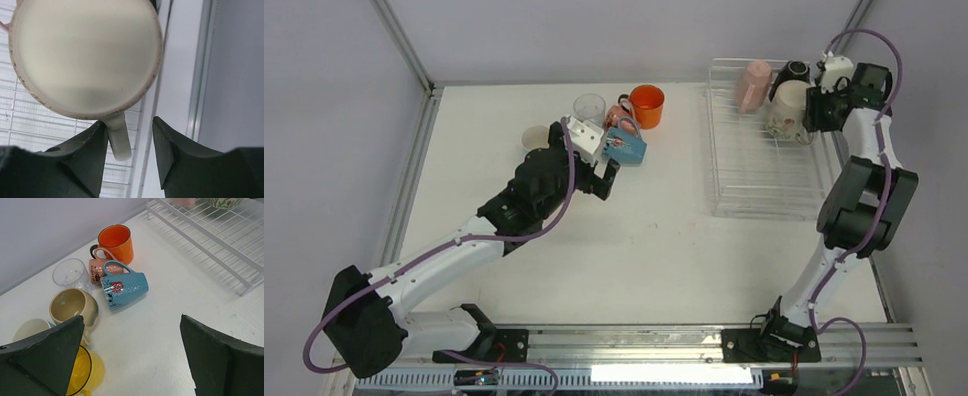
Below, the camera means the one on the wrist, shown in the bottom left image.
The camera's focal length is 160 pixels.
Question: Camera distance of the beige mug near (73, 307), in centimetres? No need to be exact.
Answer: The beige mug near (73, 307) sits about 41 cm away.

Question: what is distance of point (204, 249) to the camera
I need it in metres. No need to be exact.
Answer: Depth: 0.41 m.

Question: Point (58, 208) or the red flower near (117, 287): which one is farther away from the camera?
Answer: Point (58, 208), I'd say.

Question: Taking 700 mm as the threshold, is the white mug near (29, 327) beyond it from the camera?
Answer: no

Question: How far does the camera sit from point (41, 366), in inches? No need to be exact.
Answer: 3 in from the camera.

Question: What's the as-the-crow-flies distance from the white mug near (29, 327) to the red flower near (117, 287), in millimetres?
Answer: Best guess: 199 mm.

